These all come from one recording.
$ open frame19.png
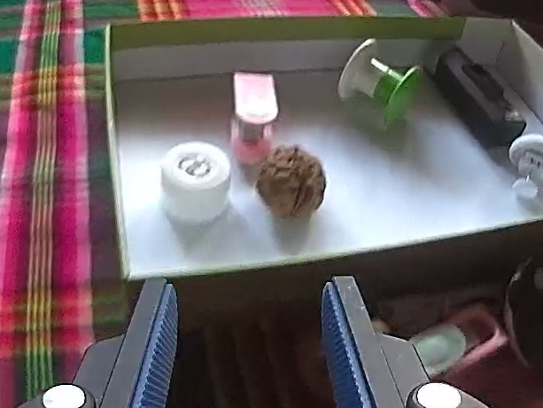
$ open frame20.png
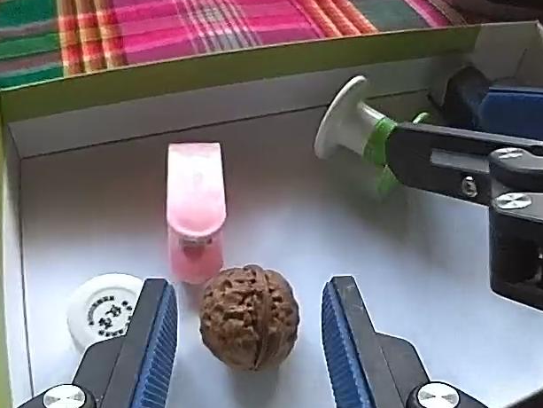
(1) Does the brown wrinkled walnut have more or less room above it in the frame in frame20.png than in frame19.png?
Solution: more
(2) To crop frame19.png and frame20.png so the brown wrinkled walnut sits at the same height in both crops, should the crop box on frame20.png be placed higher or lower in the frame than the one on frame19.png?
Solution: lower
